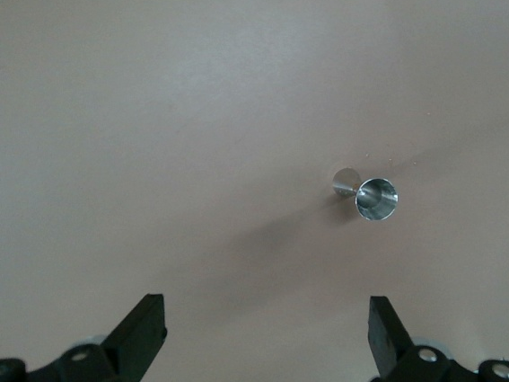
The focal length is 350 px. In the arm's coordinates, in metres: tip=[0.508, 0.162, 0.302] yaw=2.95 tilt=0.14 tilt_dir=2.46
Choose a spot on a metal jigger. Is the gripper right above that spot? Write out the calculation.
Metal jigger: pixel (375, 193)
Where the gripper would land: (254, 181)
Gap right in the image ≈ 0.135 m
Gap up in the image ≈ -0.003 m
Image right, in the arm's axes = (cos(yaw), sin(yaw)) = (cos(2.95), sin(2.95)) = (-0.982, 0.190)
Image up, in the arm's axes = (-sin(yaw), cos(yaw)) = (-0.190, -0.982)
Move = gap right × image right + gap up × image up = 0.135 × (-0.982, 0.190) + (-0.003) × (-0.190, -0.982) = (-0.132, 0.029) m
Target = tip + move = (0.508, 0.162) + (-0.132, 0.029) = (0.376, 0.191) m
Length of the move = √((-0.132)² + 0.029²) = 0.135 m
Lined up (within 0.02 m)? 0.135 ≥ 0.02, so no
